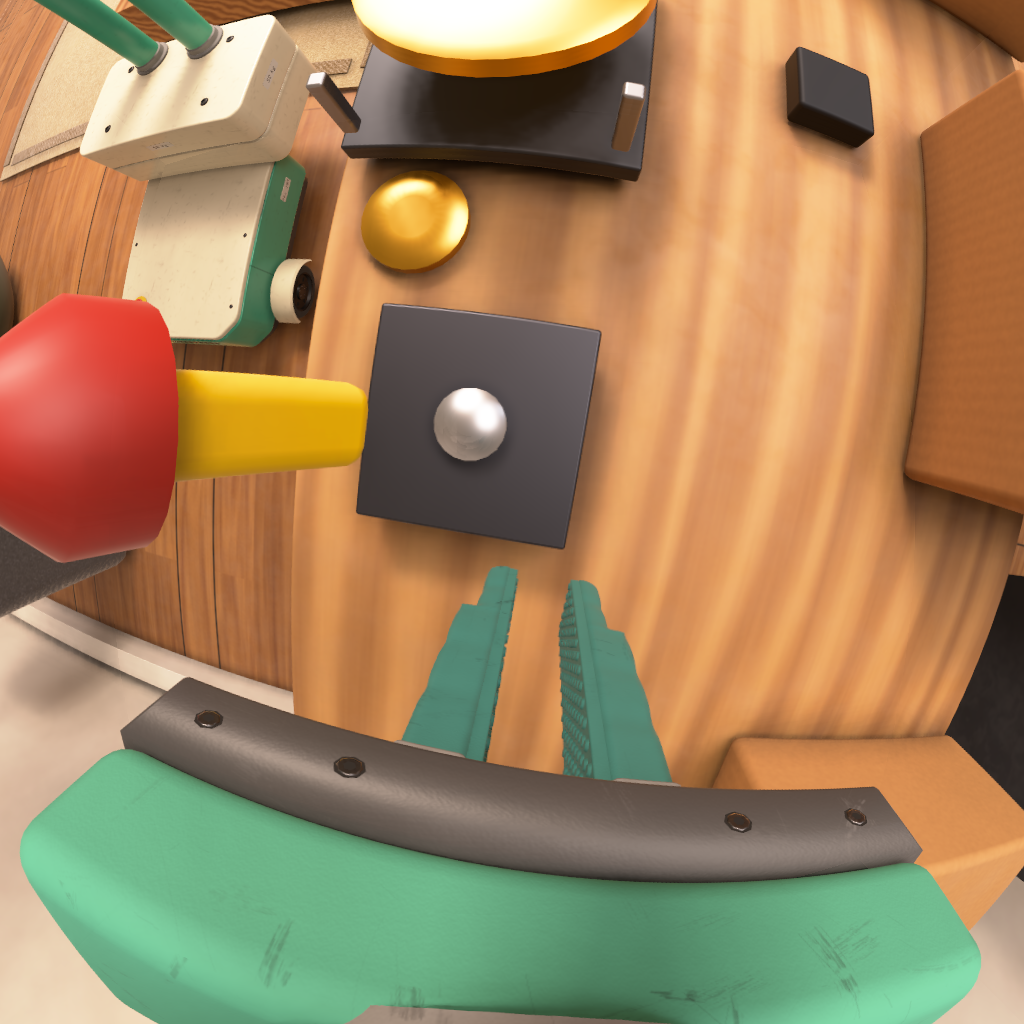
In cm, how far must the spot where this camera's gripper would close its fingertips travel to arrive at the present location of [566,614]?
2.0

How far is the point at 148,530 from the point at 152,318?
0.149 ft

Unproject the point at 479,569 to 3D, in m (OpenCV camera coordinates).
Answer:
(-0.021, 0.036, 0.324)

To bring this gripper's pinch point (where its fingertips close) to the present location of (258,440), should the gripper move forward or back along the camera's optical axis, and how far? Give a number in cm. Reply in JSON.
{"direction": "back", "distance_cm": 8.2}

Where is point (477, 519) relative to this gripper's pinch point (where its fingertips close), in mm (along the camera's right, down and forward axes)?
(-30, -32, 73)

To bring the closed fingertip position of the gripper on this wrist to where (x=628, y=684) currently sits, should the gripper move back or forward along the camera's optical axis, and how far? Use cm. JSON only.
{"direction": "back", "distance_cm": 8.1}

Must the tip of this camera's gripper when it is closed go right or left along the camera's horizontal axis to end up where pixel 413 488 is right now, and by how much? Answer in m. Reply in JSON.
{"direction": "left", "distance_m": 0.065}

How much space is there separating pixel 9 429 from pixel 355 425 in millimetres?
104

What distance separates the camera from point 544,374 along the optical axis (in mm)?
260

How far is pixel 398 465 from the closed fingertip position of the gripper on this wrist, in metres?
0.118

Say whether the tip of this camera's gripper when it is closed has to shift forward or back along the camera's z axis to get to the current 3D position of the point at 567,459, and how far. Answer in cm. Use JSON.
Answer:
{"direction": "forward", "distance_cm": 6.3}

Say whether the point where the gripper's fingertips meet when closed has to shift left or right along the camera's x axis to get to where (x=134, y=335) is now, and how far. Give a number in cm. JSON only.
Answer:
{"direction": "left", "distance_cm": 8.6}

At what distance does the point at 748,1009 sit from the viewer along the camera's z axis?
3.1 centimetres

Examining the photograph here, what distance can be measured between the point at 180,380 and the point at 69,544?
46 mm

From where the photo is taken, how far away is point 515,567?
0.322 metres

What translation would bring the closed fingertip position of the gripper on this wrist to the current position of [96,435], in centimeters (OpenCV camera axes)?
(-8.5, -5.0, -13.5)

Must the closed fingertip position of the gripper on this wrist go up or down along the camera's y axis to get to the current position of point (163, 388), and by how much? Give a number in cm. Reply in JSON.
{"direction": "up", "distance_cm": 6.0}

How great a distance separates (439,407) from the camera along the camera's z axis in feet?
0.852

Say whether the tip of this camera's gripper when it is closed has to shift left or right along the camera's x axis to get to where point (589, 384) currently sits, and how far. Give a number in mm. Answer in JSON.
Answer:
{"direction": "right", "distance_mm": 29}

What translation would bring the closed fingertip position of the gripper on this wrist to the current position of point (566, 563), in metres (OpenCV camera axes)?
(0.023, -0.004, 0.114)
